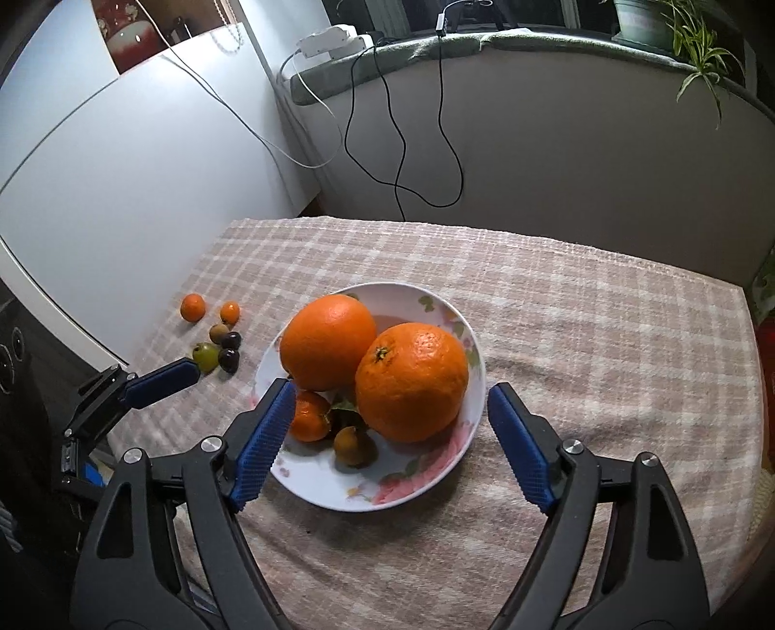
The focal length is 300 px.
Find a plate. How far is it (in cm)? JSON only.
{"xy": [405, 471], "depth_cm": 16.6}
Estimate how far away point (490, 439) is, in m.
0.182
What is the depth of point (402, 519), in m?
0.161
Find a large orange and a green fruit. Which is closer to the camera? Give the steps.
Large orange: at (412, 372), depth ≈ 15.4 cm
Green fruit: at (206, 353), depth ≈ 28.6 cm
Depths: 15.4 < 28.6
Closer to the camera: large orange
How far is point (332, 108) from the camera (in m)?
0.514
